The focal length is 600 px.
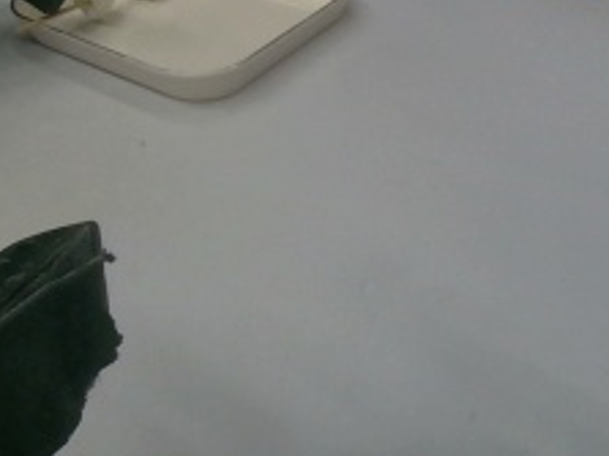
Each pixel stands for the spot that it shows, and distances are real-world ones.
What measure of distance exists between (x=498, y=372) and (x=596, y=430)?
30 mm

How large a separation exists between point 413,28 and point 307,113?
107 millimetres

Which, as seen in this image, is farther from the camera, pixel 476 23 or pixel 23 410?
pixel 476 23

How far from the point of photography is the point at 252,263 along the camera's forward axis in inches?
8.29

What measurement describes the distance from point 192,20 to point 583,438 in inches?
11.38

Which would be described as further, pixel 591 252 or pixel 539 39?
pixel 539 39

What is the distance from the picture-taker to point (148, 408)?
0.172 meters

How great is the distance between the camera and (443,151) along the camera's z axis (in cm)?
25.5

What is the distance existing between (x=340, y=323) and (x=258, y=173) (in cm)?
8.1

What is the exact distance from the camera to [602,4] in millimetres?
363

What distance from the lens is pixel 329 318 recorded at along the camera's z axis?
0.635 feet

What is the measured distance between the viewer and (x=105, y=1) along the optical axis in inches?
13.57

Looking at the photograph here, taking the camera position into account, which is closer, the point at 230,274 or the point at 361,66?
the point at 230,274

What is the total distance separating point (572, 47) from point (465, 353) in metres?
0.221

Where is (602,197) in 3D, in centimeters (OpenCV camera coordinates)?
(12.0, -1.2, 23.3)

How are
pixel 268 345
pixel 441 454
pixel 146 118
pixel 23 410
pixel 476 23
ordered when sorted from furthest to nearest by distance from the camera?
pixel 476 23 → pixel 146 118 → pixel 268 345 → pixel 441 454 → pixel 23 410

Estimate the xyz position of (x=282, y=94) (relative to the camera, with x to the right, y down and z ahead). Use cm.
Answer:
(-1.0, -6.5, 28.7)

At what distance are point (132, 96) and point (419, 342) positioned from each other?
0.602 feet

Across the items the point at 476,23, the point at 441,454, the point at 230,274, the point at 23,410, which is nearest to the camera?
the point at 23,410

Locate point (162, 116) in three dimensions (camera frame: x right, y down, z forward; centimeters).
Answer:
(-6.5, -5.2, 27.5)

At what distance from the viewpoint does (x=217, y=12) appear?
1.145 feet

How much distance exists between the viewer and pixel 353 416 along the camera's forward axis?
169 mm

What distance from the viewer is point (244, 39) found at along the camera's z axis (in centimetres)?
32.5
